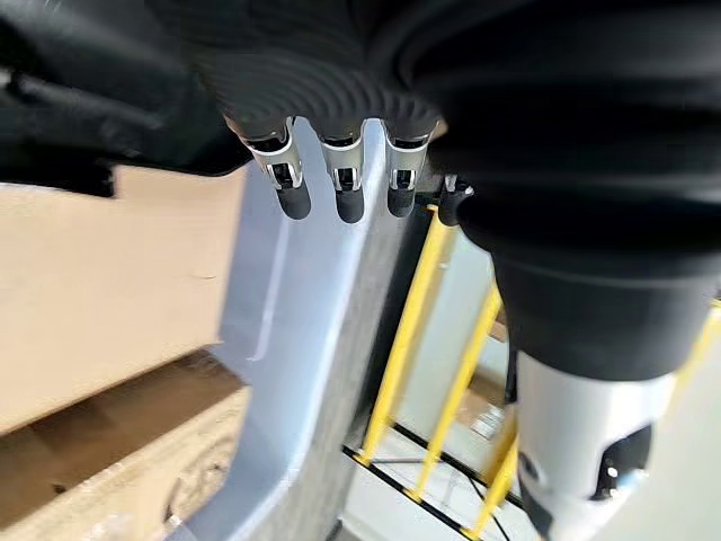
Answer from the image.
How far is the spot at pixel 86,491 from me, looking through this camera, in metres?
It's about 0.234 metres away.
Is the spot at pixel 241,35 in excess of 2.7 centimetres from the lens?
yes
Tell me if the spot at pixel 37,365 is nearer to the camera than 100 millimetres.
no
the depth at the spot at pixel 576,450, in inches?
The depth is 2.7 inches.
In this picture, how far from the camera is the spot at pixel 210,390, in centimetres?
34.5 centimetres, roughly.
